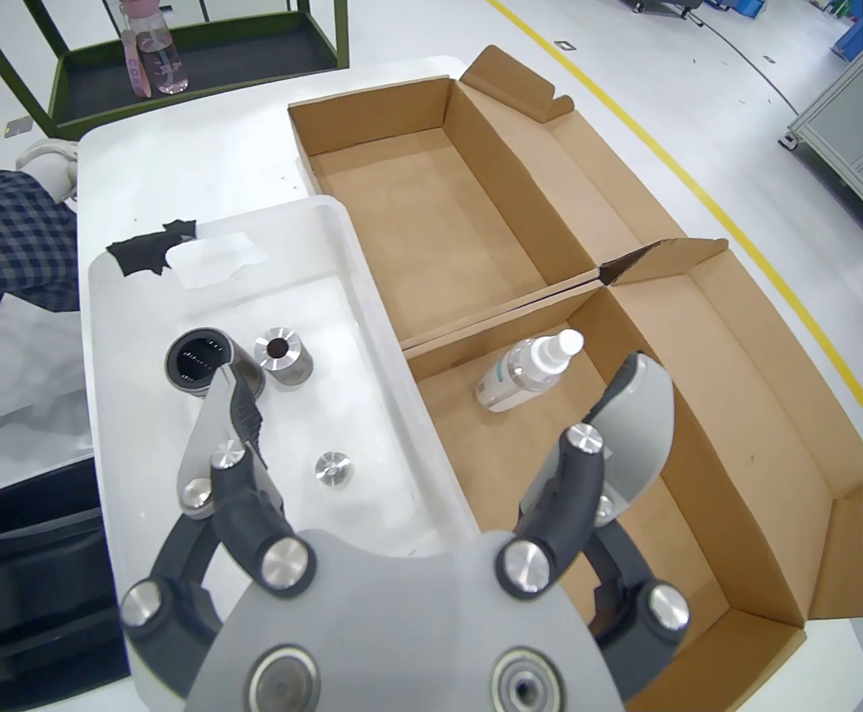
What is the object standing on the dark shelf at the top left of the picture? It is a clear drink bottle with a pink lid and a pink strap.
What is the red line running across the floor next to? The line on the floor is yellow, not red, and it runs past the open brown boxes.
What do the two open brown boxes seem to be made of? Corrugated cardboard
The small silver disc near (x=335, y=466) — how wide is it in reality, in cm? 2.7 cm
